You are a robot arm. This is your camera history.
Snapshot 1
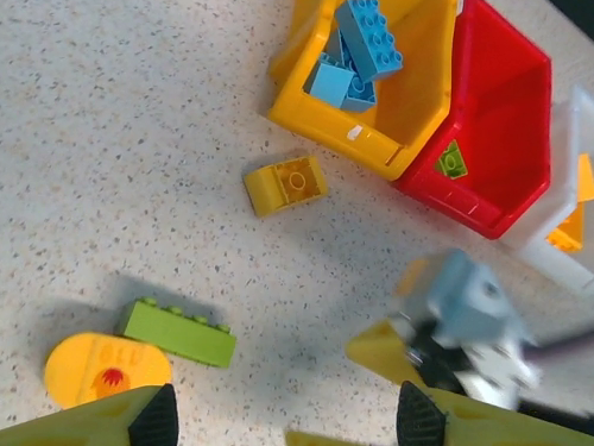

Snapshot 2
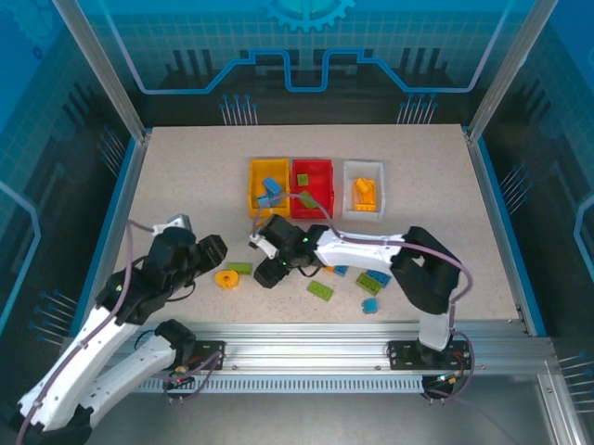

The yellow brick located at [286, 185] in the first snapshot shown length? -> 59 mm
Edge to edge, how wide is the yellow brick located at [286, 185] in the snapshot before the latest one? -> 30 mm
